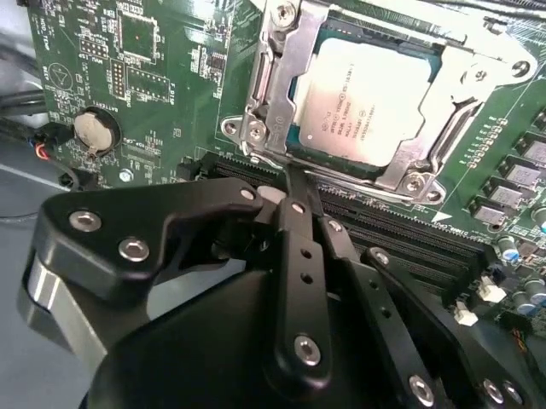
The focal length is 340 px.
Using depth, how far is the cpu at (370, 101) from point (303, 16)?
38 millimetres
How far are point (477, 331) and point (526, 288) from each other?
35 millimetres
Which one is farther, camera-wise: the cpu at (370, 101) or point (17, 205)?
point (17, 205)
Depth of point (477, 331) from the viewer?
181 millimetres
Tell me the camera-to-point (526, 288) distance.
166 millimetres
